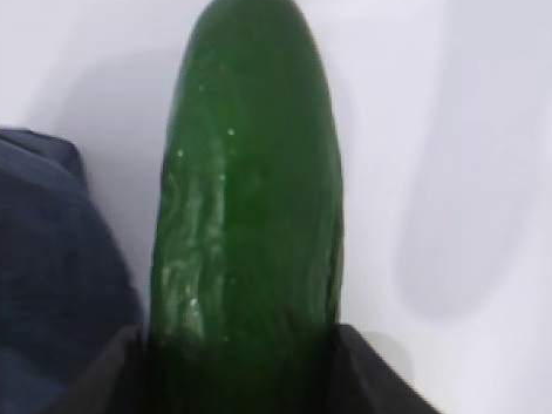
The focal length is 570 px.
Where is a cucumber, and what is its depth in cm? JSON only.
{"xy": [245, 278], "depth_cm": 10.8}
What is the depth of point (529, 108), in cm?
23.1
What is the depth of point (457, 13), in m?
0.243
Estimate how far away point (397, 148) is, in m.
0.250
